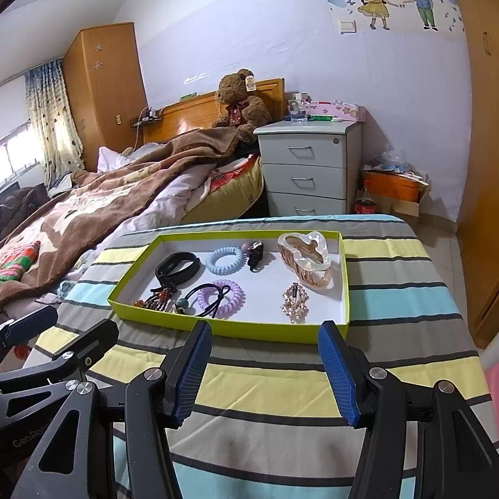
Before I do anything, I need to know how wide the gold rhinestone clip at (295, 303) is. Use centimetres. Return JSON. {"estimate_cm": 3.3}
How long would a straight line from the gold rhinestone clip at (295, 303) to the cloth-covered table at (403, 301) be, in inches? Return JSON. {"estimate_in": 4.9}
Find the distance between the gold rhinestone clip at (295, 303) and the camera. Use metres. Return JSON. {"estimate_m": 0.258}
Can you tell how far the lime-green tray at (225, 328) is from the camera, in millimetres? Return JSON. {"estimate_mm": 225}
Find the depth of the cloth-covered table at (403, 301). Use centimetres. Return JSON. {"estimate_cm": 23.9}
